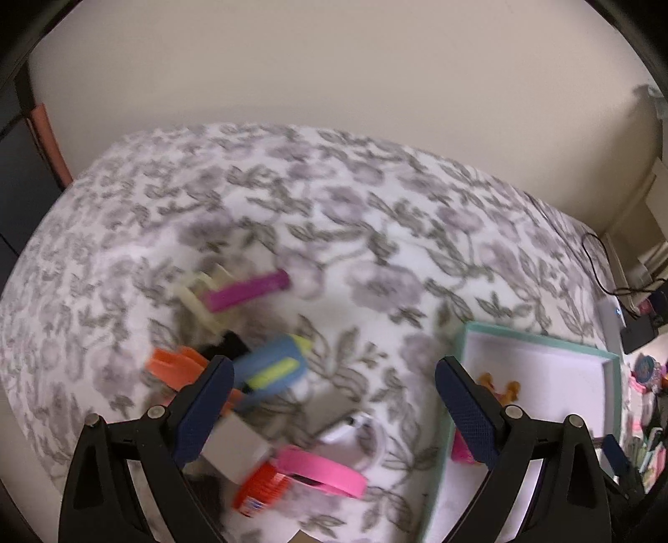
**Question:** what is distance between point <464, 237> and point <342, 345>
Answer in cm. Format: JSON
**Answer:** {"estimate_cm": 20.0}

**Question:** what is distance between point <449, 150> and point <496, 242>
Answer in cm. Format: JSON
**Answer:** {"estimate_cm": 21.3}

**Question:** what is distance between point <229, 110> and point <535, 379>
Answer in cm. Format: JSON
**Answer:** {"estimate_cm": 67.3}

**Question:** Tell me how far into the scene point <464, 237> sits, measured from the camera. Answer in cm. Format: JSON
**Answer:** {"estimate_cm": 28.1}

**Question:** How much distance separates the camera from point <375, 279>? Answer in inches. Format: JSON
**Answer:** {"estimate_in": 9.7}

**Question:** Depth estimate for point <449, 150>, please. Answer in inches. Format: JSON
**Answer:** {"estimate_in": 14.9}

